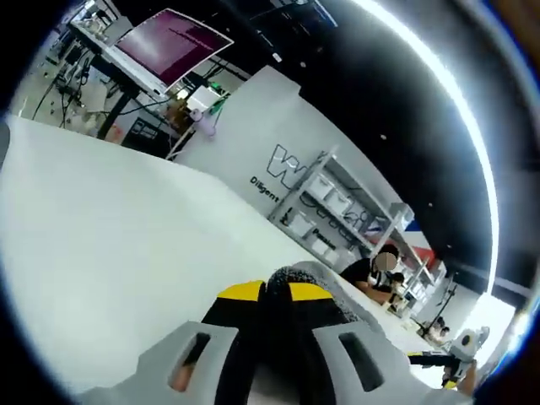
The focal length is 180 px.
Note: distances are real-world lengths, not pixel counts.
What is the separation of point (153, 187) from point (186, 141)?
2.561 metres

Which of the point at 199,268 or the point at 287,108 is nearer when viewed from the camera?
the point at 199,268

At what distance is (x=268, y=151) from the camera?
8.756 feet

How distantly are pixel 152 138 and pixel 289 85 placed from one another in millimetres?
2230

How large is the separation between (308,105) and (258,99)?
2.729ft

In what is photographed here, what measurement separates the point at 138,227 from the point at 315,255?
2360mm

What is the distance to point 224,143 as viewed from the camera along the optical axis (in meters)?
2.501

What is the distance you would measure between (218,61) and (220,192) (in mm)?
3768

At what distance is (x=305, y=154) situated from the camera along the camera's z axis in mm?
2747

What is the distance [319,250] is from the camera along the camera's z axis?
234.6 cm

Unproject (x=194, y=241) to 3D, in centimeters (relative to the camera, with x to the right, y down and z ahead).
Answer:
(-10.1, 5.1, 21.2)

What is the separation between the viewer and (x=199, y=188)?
0.480m

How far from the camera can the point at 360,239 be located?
2.292 metres

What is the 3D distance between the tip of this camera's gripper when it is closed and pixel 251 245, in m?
0.267

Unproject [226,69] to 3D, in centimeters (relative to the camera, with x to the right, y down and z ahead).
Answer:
(-97.6, -278.9, 290.6)

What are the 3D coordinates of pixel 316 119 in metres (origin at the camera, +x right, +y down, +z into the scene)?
(0.730, -1.385, 2.700)

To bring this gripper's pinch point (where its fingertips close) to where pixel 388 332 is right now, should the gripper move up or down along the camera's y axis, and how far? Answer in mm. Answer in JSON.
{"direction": "down", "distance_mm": 427}

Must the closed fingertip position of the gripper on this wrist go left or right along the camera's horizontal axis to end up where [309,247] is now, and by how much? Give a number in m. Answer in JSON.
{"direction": "right", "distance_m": 0.476}

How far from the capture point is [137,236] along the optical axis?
0.423ft

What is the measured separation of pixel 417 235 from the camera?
3.251 meters

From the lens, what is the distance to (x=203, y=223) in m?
0.291

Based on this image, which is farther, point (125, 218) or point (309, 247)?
point (309, 247)

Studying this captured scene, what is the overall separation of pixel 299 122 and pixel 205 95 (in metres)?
1.977

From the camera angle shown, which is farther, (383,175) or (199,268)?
(383,175)

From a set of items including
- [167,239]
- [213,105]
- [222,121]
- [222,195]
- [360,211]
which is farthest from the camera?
[360,211]

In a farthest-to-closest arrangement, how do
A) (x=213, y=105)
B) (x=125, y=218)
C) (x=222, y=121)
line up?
1. (x=222, y=121)
2. (x=213, y=105)
3. (x=125, y=218)

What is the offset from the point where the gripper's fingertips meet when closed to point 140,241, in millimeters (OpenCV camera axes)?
(-118, -15, 3)
